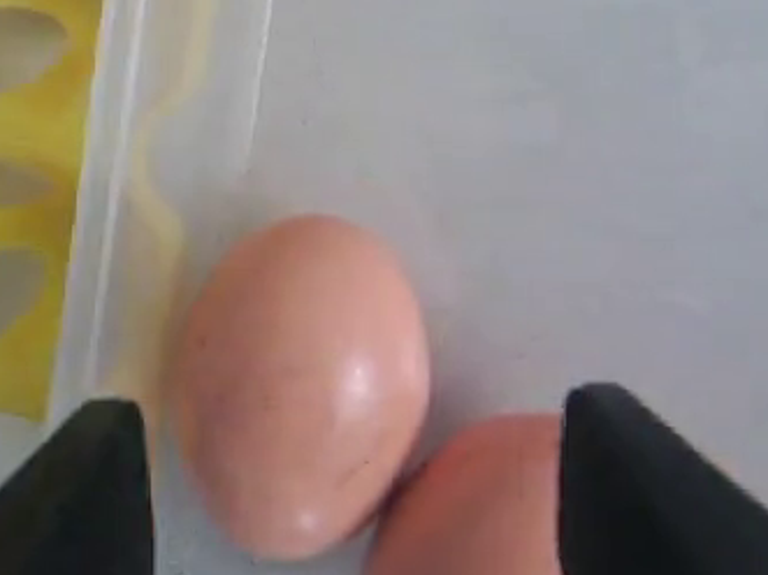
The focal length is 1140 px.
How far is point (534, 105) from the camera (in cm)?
20.9
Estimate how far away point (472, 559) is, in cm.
17.6
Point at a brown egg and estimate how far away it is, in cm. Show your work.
Location: (298, 388)
Edges: (234, 248), (368, 516)
Size in the image = √((368 − 234)² + (516 − 248)²) = 300 px
Real size ≈ 4.9 cm
Depth = focal length × real size ÷ size in the image = 1140 × 4.9 ÷ 300 = 18.6 cm
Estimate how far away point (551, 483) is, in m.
0.179
